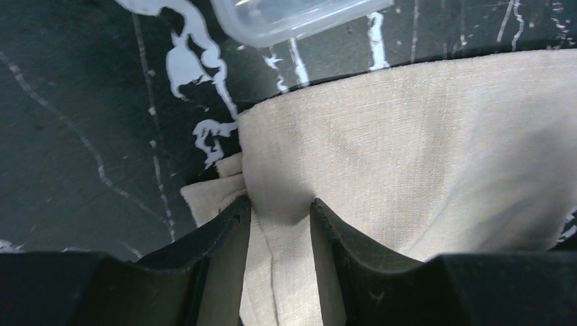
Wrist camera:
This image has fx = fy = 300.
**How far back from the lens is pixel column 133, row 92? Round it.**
about 11 centimetres

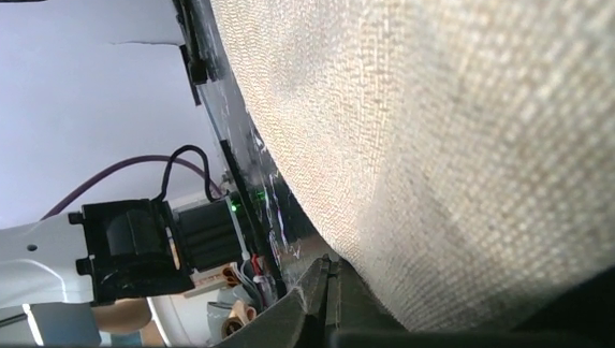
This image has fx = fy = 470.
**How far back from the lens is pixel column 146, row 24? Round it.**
about 60 centimetres

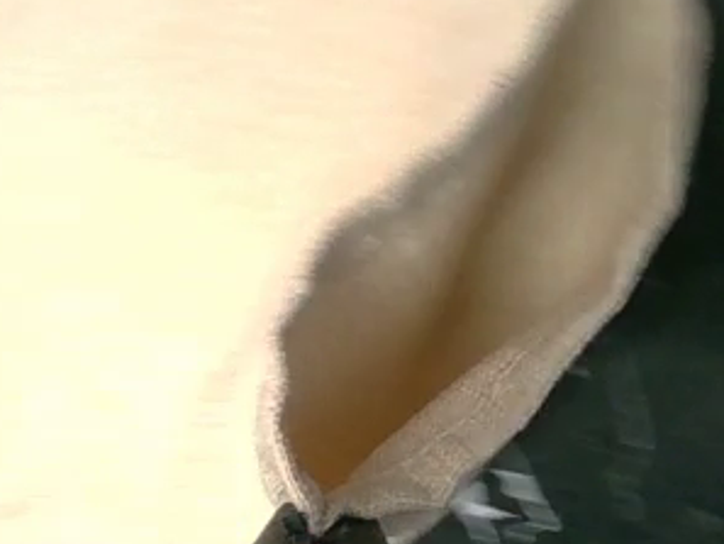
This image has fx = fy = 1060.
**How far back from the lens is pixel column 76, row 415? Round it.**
about 26 centimetres

